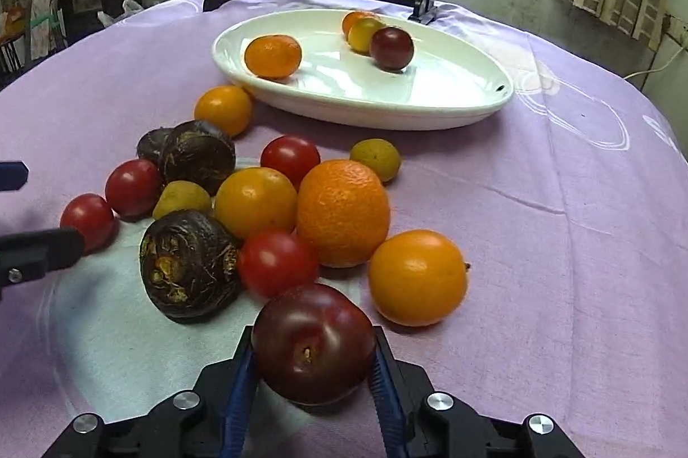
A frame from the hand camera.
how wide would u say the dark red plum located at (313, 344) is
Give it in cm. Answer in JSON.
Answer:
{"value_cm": 3.6}
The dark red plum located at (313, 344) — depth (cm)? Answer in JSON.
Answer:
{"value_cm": 9.4}
